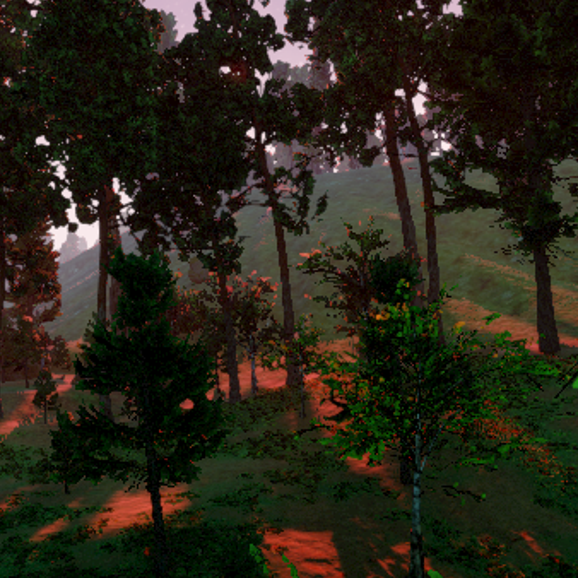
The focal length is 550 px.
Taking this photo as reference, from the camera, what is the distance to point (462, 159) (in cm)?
3472

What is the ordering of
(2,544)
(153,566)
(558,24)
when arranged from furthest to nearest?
1. (558,24)
2. (2,544)
3. (153,566)

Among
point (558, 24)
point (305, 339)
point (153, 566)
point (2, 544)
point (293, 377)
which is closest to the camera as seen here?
point (153, 566)

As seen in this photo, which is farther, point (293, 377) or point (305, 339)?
point (293, 377)

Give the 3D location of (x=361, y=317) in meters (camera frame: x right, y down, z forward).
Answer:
(2.74, 1.17, 22.05)

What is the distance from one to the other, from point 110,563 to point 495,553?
449 inches

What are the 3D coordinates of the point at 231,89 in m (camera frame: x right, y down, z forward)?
(-4.15, -13.60, 38.16)

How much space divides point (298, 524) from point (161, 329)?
8772 mm

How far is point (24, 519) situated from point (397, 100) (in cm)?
3228

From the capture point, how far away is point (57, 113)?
3168 cm

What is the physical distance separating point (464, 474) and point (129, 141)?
24187mm

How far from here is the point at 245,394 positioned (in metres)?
38.9

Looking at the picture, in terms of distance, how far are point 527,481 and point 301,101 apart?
2507 cm

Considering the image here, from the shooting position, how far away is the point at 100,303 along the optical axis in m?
34.0

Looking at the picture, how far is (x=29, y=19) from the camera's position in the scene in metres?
41.4

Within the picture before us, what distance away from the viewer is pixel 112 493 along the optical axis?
22.8 metres

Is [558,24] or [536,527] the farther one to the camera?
[558,24]

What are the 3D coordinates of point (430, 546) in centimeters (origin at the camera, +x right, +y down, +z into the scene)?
(424, 794, 1704)

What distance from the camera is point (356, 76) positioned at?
33.8 meters

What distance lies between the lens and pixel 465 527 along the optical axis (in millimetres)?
18352

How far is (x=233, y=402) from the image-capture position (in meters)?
34.9

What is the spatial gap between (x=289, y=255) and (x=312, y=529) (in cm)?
5433

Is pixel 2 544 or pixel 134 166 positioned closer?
pixel 2 544
